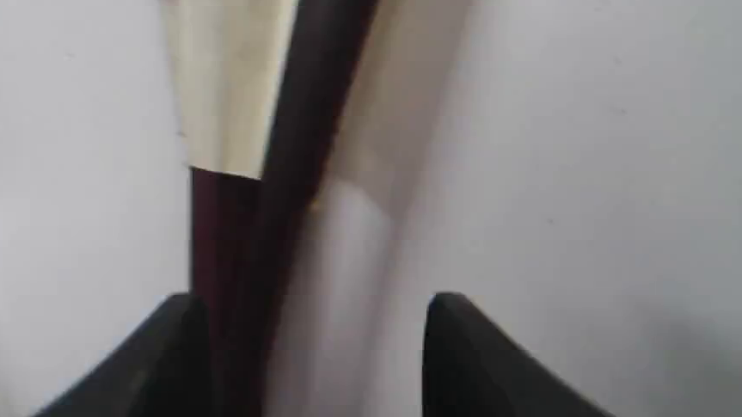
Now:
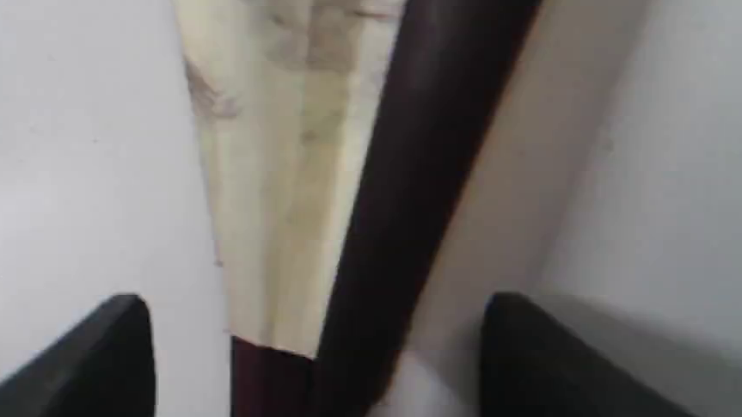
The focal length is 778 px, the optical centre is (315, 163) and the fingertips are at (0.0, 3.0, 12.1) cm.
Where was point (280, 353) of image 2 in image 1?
[232, 178]
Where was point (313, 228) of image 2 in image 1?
[259, 62]
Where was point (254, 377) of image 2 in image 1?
[210, 200]
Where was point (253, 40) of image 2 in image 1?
out of view
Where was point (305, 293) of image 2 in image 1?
[252, 122]
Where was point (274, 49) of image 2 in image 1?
out of view
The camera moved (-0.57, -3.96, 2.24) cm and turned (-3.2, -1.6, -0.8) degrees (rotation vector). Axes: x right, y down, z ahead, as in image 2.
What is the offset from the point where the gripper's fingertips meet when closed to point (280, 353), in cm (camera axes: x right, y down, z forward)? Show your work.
In image 1: (232, 178)
Lens distortion: small
With the camera's turn undone = (232, 178) rotated by (3.2, 1.6, 0.8) degrees = (254, 134)
Shift in y = 134 − 353 = -219 px
Pixels from centre = 134 − 163 = -29 px
Depth = (focal length × move down − pixels from centre × move ahead) / shift = (778 × (-3.96) − (-29) × 2.24) / (-219) = (-3080.88 − (-64.96)) / (-219) = -3015.92 / (-219) = 13.8 cm
Right of the camera = (x − centre x) × depth / focal length = (280 − 315) × 13.8 / 778 = -0.6 cm
Down from the camera = (y − centre y) × depth / focal length = (353 − 163) × 13.8 / 778 = 3.4 cm
Offset = (right, down, depth) − fingertips = (-0.6, 3.4, 13.8) − (0.0, 3.0, 12.1) = (-0.6, 0.4, 1.7) cm
Between the fingers? maybe
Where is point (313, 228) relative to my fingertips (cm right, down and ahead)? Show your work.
In image 1: (259, 62)
Lens distortion: small
With the camera's turn undone = (259, 62) rotated by (3.2, 1.6, 0.8) degrees = (282, 17)
Shift in y = 17 − 228 = -211 px
Pixels from centre = 17 − 163 = -146 px
Depth = (focal length × move down − pixels from centre × move ahead) / shift = (778 × (-3.96) − (-146) × 2.24) / (-211) = (-3080.88 − (-327.04)) / (-211) = -2753.84 / (-211) = 13.1 cm
Right of the camera = (x − centre x) × depth / focal length = (313 − 315) × 13.1 / 778 = 0.0 cm
Down from the camera = (y − centre y) × depth / focal length = (228 − 163) × 13.1 / 778 = 1.1 cm
Offset = (right, down, depth) − fingertips = (0.0, 1.1, 13.1) − (0.0, 3.0, 12.1) = (0.0, -1.9, 1.0) cm
Between the fingers? maybe
